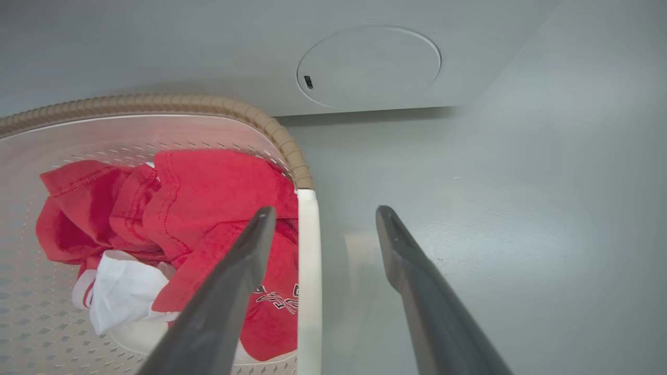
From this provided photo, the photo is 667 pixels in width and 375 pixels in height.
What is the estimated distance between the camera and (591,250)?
0.212 meters

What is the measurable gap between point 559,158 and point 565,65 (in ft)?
0.304

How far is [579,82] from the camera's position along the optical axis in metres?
0.230

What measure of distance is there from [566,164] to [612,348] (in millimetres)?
156

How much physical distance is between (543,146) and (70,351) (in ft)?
1.521

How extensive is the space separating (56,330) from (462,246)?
14.63 inches

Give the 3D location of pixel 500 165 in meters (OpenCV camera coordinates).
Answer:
(0.154, -0.040, 0.236)

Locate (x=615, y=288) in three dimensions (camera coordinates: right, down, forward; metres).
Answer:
(0.236, 0.067, 0.203)

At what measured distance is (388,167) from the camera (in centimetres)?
25.5

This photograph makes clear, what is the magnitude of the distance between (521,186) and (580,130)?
0.075 metres

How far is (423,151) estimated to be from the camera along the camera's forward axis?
251 millimetres

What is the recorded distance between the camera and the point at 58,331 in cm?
21.3

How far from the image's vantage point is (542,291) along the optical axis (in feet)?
0.705

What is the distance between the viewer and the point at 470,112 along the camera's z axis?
246 millimetres

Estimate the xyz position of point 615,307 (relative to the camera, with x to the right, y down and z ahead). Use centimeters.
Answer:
(23.3, 8.2, 20.0)

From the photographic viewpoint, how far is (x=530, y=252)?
22.2cm

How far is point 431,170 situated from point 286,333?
191 millimetres

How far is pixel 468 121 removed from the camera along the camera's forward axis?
246 millimetres
